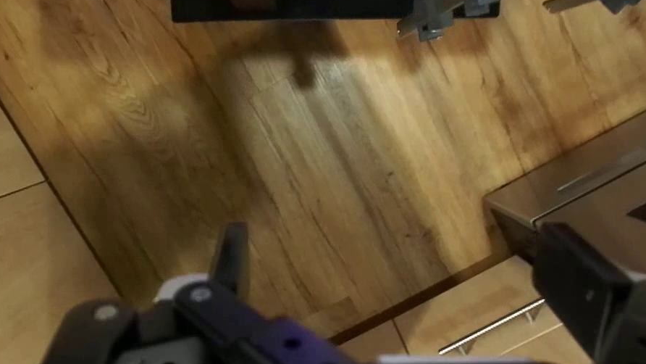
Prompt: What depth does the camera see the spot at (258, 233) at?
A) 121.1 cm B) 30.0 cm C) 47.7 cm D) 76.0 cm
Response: A

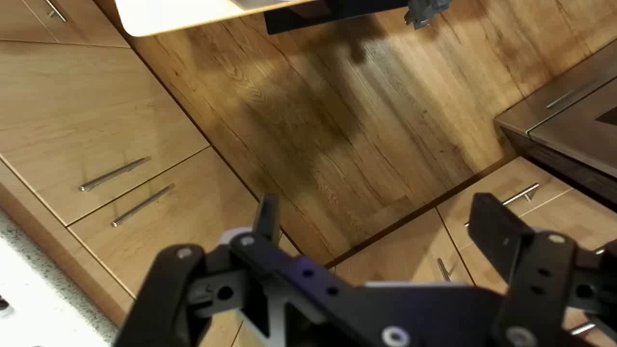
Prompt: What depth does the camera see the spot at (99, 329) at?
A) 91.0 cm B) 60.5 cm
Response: B

